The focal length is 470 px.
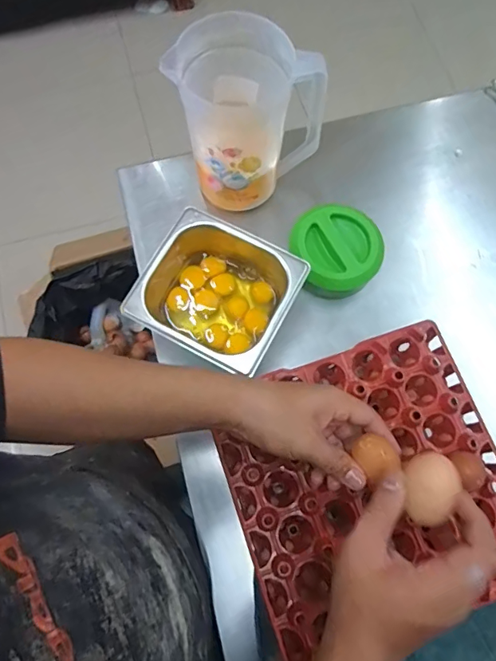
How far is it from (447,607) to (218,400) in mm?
214

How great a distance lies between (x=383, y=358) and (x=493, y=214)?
332 millimetres

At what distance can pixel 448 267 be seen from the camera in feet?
2.213

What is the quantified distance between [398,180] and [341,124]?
13.7 centimetres

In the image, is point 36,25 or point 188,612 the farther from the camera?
point 36,25

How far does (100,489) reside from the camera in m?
0.450

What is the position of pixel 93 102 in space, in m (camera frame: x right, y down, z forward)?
(-0.674, -0.996, 2.041)

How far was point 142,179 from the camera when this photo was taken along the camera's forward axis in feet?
2.373

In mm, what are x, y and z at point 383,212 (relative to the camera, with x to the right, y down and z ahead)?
(204, -177, 702)

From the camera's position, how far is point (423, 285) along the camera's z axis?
26.33 inches

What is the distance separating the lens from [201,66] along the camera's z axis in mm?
561

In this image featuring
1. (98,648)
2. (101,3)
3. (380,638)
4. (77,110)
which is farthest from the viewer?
(77,110)

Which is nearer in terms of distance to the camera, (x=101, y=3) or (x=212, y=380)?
(x=212, y=380)

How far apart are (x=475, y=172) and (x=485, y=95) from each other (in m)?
0.147

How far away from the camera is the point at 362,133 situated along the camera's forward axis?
0.744 m

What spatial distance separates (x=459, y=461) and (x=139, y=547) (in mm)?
329

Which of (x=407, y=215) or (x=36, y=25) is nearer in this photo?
(x=407, y=215)

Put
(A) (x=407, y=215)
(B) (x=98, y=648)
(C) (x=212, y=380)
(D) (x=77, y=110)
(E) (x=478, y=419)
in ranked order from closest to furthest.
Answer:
(B) (x=98, y=648)
(C) (x=212, y=380)
(E) (x=478, y=419)
(A) (x=407, y=215)
(D) (x=77, y=110)

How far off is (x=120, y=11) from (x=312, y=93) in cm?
175.3

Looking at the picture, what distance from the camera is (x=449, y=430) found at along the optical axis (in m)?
0.535

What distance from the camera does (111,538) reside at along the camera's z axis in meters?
0.372

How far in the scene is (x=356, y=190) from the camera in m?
0.714

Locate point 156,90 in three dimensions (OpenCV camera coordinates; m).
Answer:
(-0.379, -0.995, 1.937)
